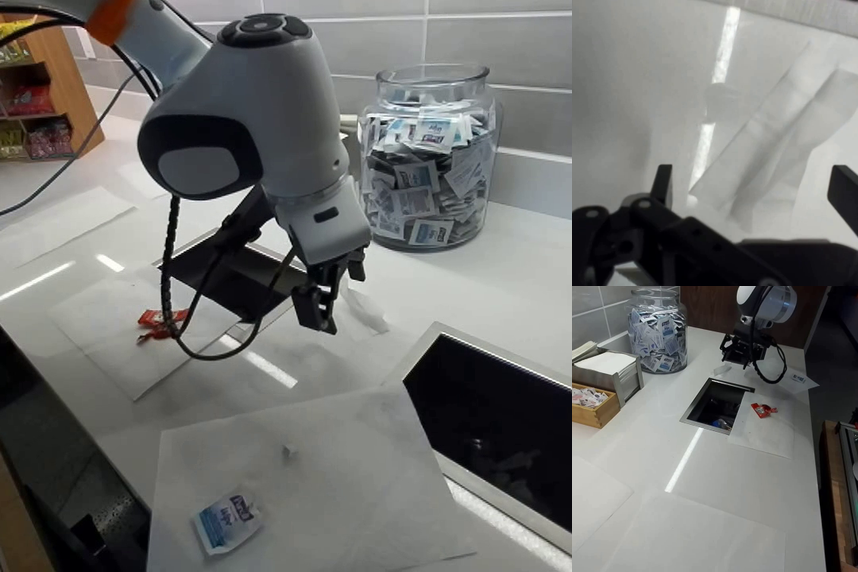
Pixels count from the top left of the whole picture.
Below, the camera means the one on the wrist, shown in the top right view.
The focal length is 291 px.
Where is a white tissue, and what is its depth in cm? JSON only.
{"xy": [792, 115], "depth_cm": 19.2}
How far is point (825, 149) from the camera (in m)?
0.21
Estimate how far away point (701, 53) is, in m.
0.16
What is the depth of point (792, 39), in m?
0.17
